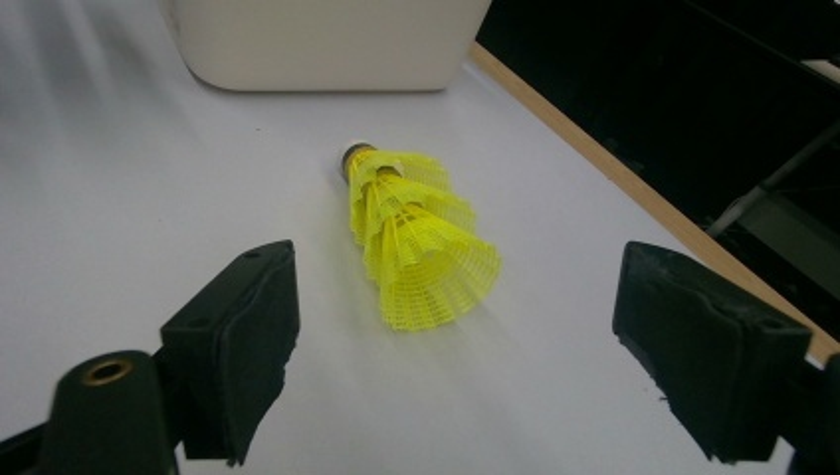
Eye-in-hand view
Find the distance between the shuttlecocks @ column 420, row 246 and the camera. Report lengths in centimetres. 20.3 cm
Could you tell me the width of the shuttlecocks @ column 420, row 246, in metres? 0.061 m
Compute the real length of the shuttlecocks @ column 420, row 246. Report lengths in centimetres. 10.2 cm
